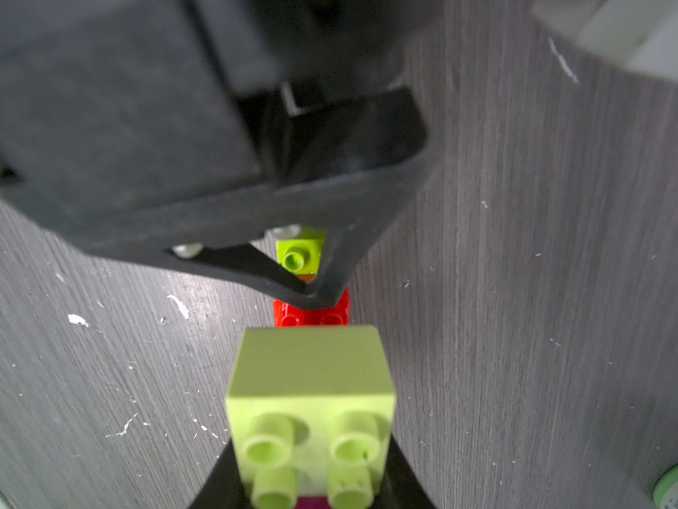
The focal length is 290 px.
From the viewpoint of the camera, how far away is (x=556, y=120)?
0.453ft

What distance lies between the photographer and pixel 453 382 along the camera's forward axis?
0.610 feet

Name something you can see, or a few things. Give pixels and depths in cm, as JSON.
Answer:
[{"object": "yellow-green brick", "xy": [310, 379], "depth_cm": 5.4}]

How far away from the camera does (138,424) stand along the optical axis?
18.0cm

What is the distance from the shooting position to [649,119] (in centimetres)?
14.2

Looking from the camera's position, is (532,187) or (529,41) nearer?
(529,41)

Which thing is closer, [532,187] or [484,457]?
[532,187]

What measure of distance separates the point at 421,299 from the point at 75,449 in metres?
0.252

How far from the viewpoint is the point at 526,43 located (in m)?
0.127

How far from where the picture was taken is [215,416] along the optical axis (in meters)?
0.182

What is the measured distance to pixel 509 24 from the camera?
0.124m

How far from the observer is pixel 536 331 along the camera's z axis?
177mm

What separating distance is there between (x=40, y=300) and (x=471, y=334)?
0.247m

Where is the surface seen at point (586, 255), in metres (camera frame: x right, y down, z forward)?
(0.132, 0.001, 0.163)

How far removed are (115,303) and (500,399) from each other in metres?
0.243

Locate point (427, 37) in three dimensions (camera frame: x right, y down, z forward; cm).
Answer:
(3.6, -8.4, 12.2)

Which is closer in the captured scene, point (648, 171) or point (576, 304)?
point (648, 171)

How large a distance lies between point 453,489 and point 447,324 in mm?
139
